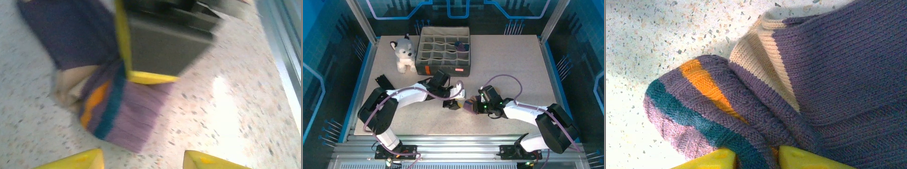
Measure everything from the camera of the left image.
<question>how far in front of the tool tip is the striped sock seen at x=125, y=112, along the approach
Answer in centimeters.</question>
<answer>about 4.9 centimeters</answer>
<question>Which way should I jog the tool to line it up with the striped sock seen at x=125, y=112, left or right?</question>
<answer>left</answer>
